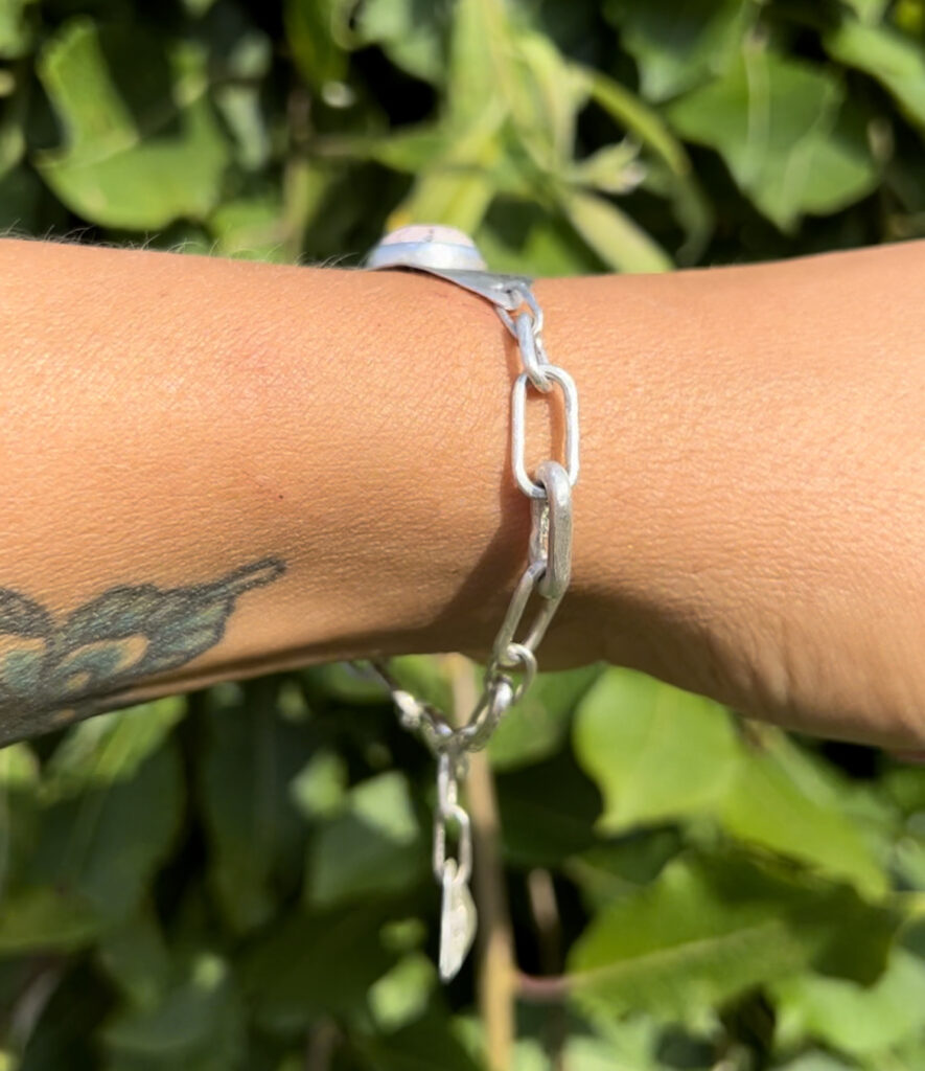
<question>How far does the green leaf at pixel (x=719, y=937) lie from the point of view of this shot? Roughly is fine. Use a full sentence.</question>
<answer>The camera is separated from the green leaf at pixel (x=719, y=937) by 11 inches.</answer>
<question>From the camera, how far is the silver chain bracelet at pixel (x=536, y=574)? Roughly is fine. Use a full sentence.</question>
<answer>Seen from the camera, the silver chain bracelet at pixel (x=536, y=574) lies at a depth of 8 inches.</answer>
